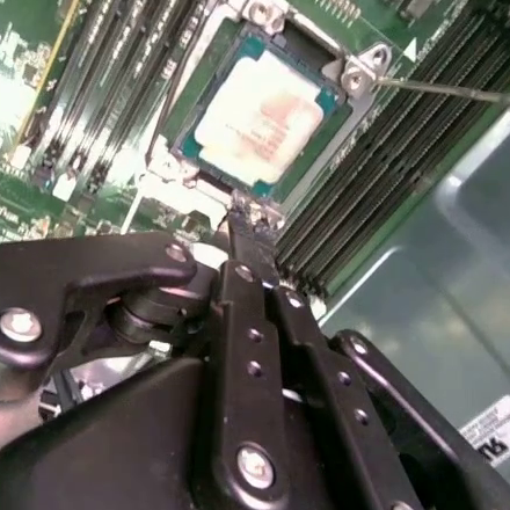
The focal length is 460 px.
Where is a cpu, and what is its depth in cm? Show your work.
Location: (261, 113)
Edge pixels: (223, 172), (294, 70)
Size in pixels = √((294 − 223)² + (172 − 70)²) = 124 px
Real size ≈ 4.9 cm
Depth = focal length × real size ÷ size in pixels = 460 × 4.9 ÷ 124 = 18.2 cm
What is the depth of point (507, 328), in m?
0.159
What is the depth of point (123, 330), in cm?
10.8
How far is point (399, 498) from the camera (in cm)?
6.8
